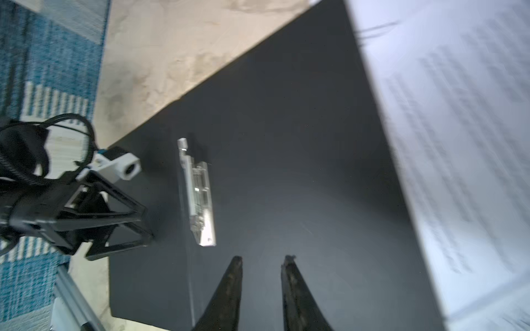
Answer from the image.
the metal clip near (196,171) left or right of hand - Left.
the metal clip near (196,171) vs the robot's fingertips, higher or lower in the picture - Higher.
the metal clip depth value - 25.6 cm.
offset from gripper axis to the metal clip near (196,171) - Left by 8.8 cm, down by 3.7 cm.
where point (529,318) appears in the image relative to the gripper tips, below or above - Below.
